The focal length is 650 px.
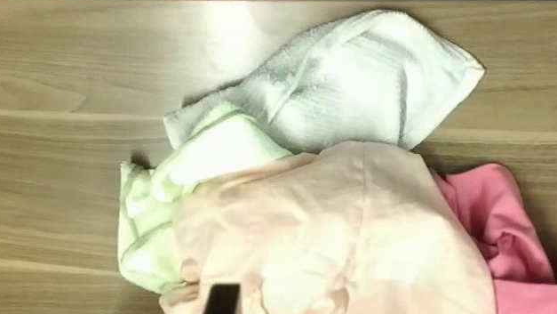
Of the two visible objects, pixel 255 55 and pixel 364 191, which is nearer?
pixel 364 191

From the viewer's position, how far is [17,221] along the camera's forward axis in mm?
704

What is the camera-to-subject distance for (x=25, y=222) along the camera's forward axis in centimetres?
70.2

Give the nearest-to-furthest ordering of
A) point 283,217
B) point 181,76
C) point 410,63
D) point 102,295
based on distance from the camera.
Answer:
point 283,217
point 410,63
point 181,76
point 102,295

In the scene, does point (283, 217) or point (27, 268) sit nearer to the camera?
point (283, 217)

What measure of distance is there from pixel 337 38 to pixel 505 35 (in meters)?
0.139

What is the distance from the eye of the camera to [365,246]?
528 mm

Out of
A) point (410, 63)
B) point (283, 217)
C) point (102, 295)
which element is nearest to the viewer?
point (283, 217)

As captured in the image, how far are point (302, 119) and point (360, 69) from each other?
2.56 inches

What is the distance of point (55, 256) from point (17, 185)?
8.6 cm

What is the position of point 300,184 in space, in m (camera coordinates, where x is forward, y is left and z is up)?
(0.524, -0.018, -0.023)

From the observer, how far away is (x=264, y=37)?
588mm

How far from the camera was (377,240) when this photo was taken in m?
0.528

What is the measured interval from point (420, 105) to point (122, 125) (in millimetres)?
285

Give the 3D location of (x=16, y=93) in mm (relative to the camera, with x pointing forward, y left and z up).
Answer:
(655, 257, 61)

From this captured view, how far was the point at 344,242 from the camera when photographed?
0.520 meters

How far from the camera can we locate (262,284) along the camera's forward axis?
21.31 inches

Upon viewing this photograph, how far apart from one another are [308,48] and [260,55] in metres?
0.052

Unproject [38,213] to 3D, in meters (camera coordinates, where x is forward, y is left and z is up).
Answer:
(0.695, 0.254, -0.061)

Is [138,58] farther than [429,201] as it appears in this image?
Yes

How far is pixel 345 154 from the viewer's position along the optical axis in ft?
1.792

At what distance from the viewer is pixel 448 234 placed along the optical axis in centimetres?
52.7

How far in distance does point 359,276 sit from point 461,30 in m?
0.224
